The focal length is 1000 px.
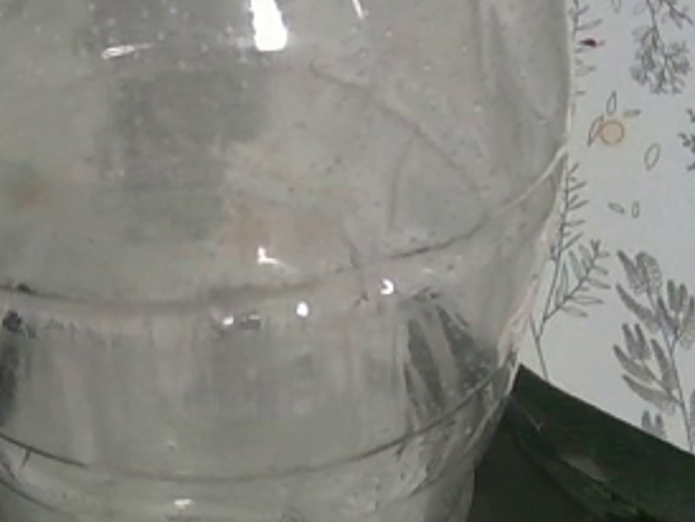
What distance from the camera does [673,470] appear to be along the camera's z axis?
0.09 meters

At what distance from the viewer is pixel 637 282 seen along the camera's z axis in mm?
326

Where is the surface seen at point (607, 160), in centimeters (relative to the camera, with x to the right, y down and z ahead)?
(8.2, -3.3, 33.1)

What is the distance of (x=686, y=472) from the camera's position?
89 mm

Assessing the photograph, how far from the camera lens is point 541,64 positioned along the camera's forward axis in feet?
1.10

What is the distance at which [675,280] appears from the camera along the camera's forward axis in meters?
0.32

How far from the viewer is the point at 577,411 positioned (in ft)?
0.35

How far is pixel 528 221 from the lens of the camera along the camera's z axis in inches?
13.14

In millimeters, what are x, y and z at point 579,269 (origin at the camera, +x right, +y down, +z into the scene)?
(72, 2, 329)

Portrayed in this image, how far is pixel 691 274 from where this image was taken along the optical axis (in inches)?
12.73

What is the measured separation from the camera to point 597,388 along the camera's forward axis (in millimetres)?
325
